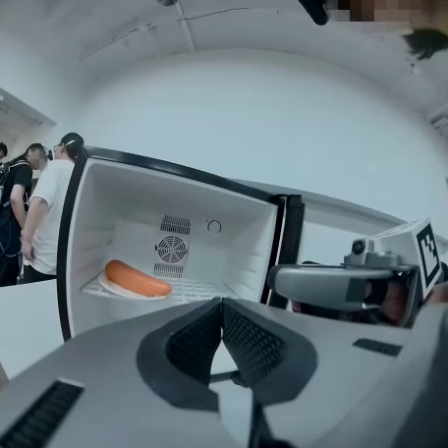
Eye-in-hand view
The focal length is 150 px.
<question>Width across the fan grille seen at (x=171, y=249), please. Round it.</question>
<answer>~8 centimeters.</answer>
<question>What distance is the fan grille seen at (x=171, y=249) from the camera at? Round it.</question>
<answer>~44 centimeters.</answer>
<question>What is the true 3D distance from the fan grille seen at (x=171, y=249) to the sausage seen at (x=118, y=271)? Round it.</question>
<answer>~18 centimeters.</answer>
